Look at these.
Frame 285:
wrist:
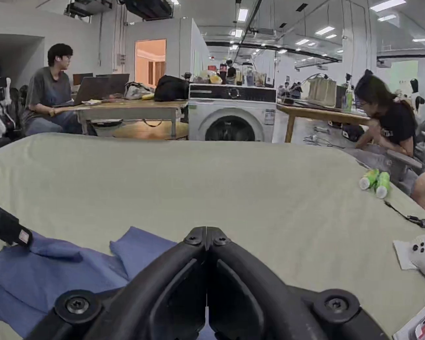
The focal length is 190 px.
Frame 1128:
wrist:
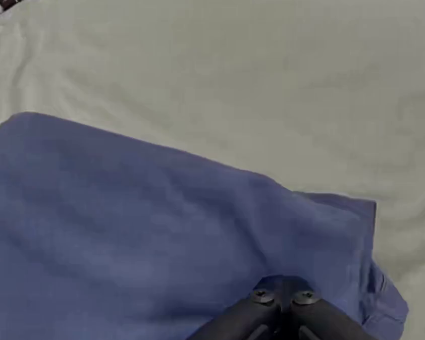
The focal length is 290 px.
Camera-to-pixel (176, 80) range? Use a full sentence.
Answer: Pixel (176, 80) sits 0.23 meters from the camera.
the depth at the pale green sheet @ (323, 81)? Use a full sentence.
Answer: Judging by eye, the pale green sheet @ (323, 81) is 0.19 meters from the camera.
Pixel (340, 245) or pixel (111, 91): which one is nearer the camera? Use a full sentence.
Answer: Out of pixel (340, 245) and pixel (111, 91), closest to the camera is pixel (340, 245).
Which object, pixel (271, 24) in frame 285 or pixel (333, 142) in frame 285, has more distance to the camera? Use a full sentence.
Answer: For pixel (271, 24) in frame 285 versus pixel (333, 142) in frame 285, the deeper object is pixel (271, 24) in frame 285.
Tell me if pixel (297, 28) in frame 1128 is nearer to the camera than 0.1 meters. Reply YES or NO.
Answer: NO
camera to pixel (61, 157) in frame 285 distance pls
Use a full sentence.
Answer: Seen from the camera, pixel (61, 157) in frame 285 lies at a depth of 0.61 meters.
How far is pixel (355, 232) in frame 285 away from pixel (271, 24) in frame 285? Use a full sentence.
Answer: In the real scene, pixel (355, 232) in frame 285 and pixel (271, 24) in frame 285 are separated by 8.97 meters, point to point.
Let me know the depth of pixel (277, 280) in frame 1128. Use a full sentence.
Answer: Pixel (277, 280) in frame 1128 sits 0.11 meters from the camera.
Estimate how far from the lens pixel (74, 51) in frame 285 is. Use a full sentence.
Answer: The photo places pixel (74, 51) in frame 285 at a depth of 3.56 meters.
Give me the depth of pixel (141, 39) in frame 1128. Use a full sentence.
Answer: In camera coordinates, pixel (141, 39) in frame 1128 has a depth of 0.30 meters.
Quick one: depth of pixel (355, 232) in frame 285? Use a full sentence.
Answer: Judging by eye, pixel (355, 232) in frame 285 is 0.33 meters from the camera.
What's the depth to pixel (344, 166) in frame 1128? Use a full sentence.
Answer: The distance between the camera and pixel (344, 166) in frame 1128 comes out to 0.15 meters.
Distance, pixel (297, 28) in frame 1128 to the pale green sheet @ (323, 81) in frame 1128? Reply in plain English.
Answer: Straight-line distance, pixel (297, 28) in frame 1128 to the pale green sheet @ (323, 81) in frame 1128: 0.10 meters.
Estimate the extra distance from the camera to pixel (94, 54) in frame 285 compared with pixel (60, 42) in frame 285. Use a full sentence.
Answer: The difference in camera distance, pixel (94, 54) in frame 285 minus pixel (60, 42) in frame 285, is 1.33 meters.
